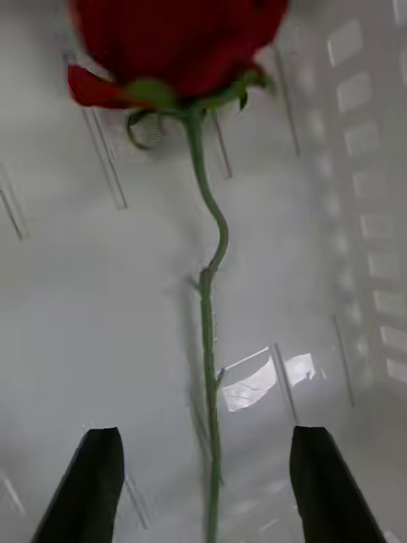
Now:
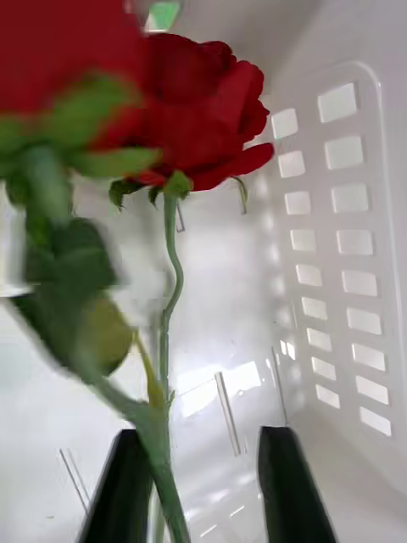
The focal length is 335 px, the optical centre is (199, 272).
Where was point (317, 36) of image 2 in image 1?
out of view
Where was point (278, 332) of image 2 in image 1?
[341, 298]
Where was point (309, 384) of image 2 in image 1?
[378, 359]
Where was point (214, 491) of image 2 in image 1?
[271, 480]
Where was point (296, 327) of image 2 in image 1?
[361, 291]
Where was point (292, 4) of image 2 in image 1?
out of view
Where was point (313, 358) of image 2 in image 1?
[382, 327]
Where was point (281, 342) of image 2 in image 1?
[345, 310]
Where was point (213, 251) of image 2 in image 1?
[263, 202]
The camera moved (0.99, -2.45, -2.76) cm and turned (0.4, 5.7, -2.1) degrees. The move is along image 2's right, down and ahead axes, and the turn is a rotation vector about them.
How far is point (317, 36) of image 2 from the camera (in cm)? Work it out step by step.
Match in image 1: out of view, so can't triangulate
Estimated depth ≈ 17.1 cm
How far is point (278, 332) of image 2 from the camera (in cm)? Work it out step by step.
Match in image 1: (341, 298)
Lens distortion: small
With the camera's turn undone = (341, 298) rotated by (-0.4, -5.7, 2.1) degrees = (302, 304)
Shift in y = 304 − 332 = -28 px
Pixels from centre = 304 − 272 = 32 px
Depth = (focal length × move down − pixels from centre × move ahead) / shift = (335 × (-2.45) − 32 × (-2.76)) / (-28) = (-820.75 − (-88.32)) / (-28) = -732.43 / (-28) = 26.2 cm
